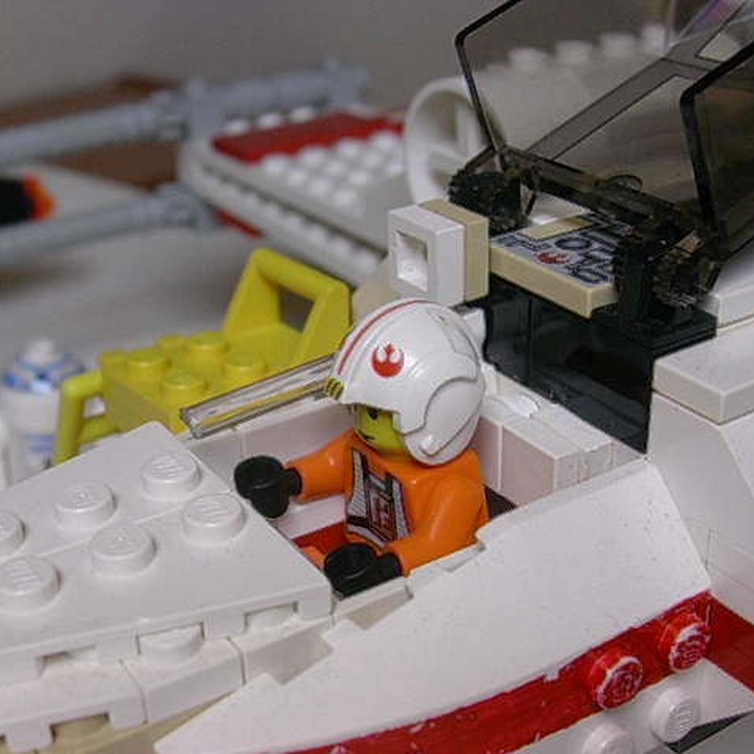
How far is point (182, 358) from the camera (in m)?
0.139
